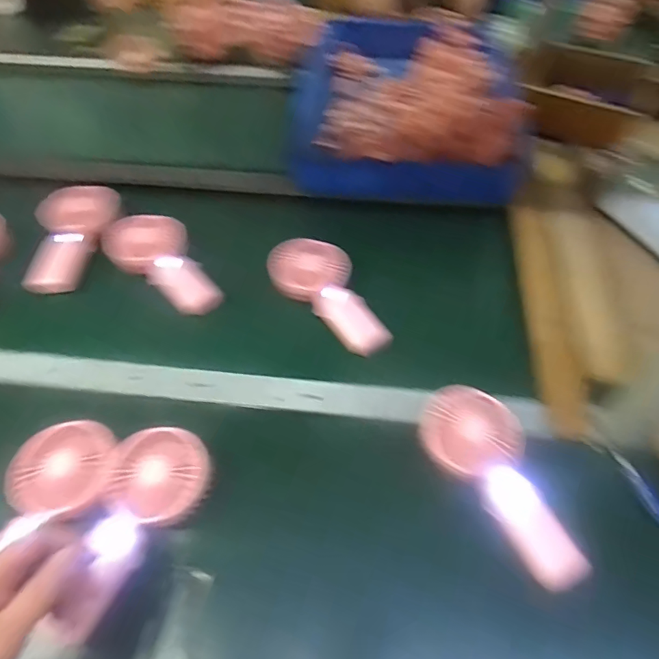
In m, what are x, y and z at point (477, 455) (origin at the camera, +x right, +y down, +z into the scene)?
(0.143, 0.122, 0.441)

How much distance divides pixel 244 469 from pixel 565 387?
52.0 centimetres

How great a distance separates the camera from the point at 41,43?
131.1cm

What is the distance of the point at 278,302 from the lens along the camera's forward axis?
815 millimetres

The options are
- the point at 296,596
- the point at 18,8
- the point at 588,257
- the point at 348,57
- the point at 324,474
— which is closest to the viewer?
the point at 588,257

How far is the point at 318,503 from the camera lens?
30.43 inches

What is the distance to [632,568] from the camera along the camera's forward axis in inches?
20.18

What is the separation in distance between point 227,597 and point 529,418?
20.90 inches

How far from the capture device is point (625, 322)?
0.54 m

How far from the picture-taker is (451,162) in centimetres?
73.0

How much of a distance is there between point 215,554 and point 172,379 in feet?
1.15

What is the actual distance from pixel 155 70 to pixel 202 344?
26.93 inches

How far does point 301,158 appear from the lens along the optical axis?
2.554ft

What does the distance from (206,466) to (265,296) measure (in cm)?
41.9

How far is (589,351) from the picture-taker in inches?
21.12

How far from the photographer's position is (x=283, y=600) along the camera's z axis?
27.91 inches

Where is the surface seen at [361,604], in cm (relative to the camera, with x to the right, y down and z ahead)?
(4.8, 42.0, 69.5)

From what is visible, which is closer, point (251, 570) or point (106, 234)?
point (106, 234)

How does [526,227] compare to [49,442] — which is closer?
[49,442]

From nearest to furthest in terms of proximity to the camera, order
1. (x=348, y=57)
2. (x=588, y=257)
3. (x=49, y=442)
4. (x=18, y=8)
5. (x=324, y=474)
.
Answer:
(x=49, y=442)
(x=588, y=257)
(x=324, y=474)
(x=348, y=57)
(x=18, y=8)

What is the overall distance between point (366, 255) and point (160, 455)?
527 mm

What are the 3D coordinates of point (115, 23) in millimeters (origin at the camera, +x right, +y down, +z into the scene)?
(-512, -732, 1088)

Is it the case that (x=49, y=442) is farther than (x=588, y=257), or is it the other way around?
(x=588, y=257)
